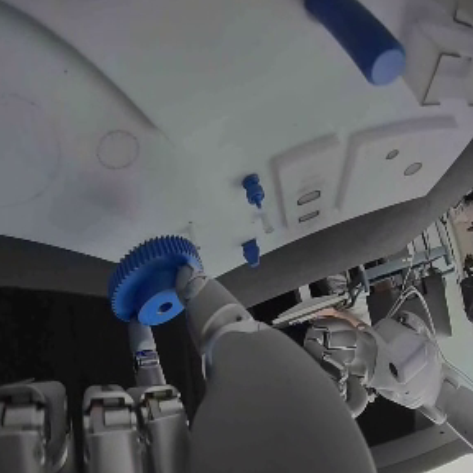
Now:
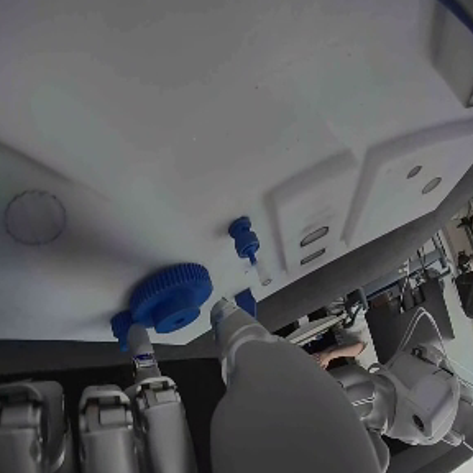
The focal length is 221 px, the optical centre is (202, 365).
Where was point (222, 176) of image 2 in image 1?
[241, 143]
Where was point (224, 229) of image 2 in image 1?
[238, 181]
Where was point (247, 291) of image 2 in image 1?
[252, 241]
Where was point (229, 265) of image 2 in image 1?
[240, 213]
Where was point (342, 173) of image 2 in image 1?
[328, 149]
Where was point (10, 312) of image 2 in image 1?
[72, 222]
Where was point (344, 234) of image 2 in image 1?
[336, 202]
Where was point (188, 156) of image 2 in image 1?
[221, 128]
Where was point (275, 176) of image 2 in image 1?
[278, 147]
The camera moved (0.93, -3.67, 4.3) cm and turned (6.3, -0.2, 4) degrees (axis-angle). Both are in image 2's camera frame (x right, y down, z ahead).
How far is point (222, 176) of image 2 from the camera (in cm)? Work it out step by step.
In image 1: (241, 143)
Lens distortion: too large to triangulate
Depth by eye ≈ 8.2 cm
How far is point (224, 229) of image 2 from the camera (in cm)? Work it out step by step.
In image 1: (238, 181)
Lens distortion: too large to triangulate
Depth by eye ≈ 11.8 cm
